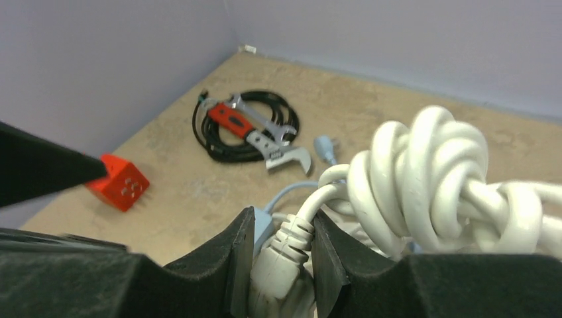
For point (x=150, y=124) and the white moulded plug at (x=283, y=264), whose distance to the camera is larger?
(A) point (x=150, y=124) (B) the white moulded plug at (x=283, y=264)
A
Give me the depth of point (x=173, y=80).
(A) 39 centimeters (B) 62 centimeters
B
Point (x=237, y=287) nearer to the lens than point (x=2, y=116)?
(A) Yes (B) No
A
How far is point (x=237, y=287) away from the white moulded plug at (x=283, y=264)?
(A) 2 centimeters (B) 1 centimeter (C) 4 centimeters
A
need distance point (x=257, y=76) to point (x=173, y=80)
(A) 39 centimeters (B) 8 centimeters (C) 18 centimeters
C
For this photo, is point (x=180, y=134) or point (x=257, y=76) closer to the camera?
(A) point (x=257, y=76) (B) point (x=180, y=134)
B
